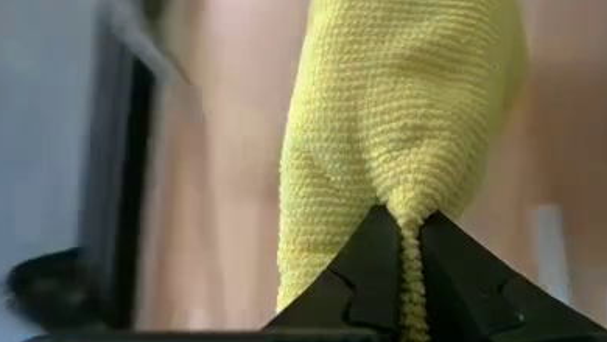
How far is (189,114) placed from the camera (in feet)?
0.83

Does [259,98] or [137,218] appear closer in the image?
[259,98]

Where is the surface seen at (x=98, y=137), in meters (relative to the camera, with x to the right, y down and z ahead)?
(-0.104, -0.018, 0.272)

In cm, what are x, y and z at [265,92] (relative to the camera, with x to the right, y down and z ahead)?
(-1.6, -3.5, 22.5)

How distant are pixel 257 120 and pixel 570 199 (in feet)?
0.44

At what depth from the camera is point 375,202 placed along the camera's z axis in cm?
10.3

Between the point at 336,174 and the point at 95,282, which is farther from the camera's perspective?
the point at 95,282

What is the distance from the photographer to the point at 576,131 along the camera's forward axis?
15.1 cm

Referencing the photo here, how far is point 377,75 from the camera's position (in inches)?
4.25

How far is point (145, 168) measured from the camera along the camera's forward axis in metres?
0.27

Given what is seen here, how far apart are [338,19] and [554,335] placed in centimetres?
8.1

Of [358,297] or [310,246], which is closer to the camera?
[358,297]

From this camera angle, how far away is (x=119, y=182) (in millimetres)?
259

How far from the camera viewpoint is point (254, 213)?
23.2cm

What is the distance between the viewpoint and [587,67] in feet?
0.49

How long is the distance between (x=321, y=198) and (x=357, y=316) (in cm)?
4.7

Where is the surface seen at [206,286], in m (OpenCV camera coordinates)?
(-0.045, 0.055, 0.252)

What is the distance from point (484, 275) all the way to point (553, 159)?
0.10m

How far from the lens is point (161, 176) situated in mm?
267

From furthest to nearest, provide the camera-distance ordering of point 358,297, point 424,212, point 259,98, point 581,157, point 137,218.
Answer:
point 137,218
point 259,98
point 581,157
point 424,212
point 358,297

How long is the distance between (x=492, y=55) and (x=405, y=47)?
0.02 metres

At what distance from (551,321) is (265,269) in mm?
179

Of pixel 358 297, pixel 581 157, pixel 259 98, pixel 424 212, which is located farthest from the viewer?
pixel 259 98
